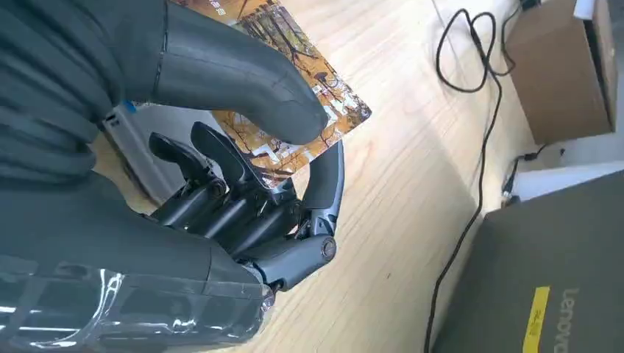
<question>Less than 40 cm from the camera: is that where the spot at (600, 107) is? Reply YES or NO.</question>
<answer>NO</answer>
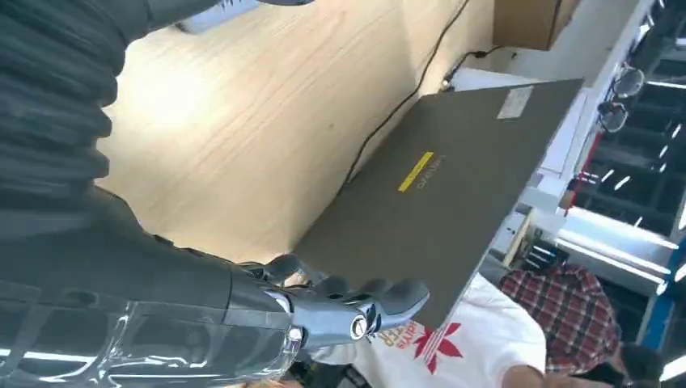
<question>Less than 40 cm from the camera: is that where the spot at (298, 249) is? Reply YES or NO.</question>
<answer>NO</answer>
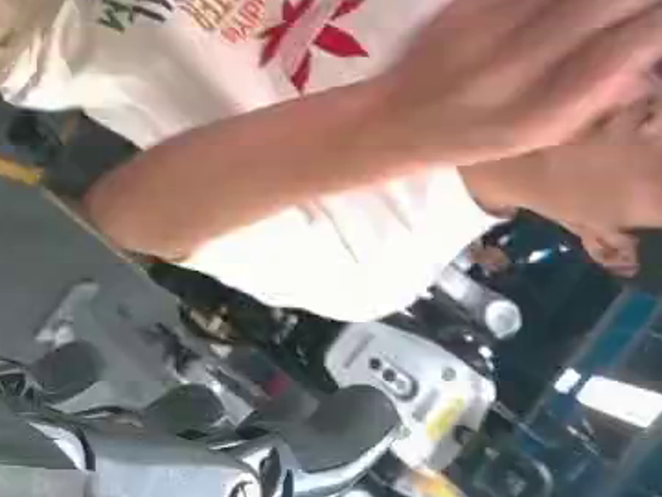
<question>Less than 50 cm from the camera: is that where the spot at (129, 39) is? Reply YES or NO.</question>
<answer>NO</answer>
